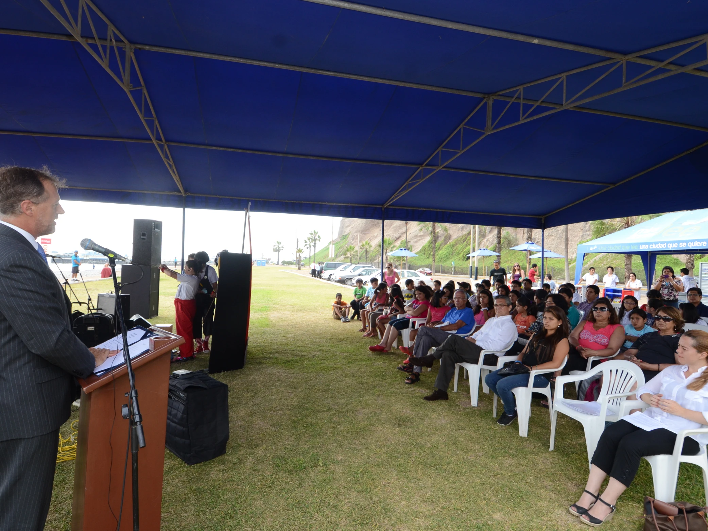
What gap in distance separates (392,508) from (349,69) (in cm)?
436

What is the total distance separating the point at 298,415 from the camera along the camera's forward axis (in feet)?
12.0

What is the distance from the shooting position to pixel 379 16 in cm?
370

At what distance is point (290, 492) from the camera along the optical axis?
248 centimetres

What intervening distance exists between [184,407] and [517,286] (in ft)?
20.2

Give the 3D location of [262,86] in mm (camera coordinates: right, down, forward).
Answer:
(-1140, -2223, 5185)

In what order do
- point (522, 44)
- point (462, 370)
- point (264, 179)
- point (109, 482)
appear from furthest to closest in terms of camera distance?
point (264, 179)
point (462, 370)
point (522, 44)
point (109, 482)

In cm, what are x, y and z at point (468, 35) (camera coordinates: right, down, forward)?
(106, -213, 391)

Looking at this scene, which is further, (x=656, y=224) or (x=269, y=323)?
(x=656, y=224)

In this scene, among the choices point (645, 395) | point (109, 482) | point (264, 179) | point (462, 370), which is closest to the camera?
point (109, 482)

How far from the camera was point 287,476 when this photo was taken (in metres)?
2.65

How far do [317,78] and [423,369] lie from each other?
384cm

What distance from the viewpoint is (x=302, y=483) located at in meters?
2.58

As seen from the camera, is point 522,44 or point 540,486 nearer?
point 540,486

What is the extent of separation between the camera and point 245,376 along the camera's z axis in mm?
4825

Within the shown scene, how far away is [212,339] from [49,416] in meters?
3.55

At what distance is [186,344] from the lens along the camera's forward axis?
5.56m

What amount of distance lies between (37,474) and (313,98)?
5020mm

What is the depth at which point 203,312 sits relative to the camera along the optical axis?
5659 millimetres

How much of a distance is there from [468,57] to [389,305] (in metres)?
4.42

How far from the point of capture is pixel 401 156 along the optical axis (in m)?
7.42

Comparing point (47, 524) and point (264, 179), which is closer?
point (47, 524)

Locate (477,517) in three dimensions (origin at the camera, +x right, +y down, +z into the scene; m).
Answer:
(0.67, 1.37, 2.29)
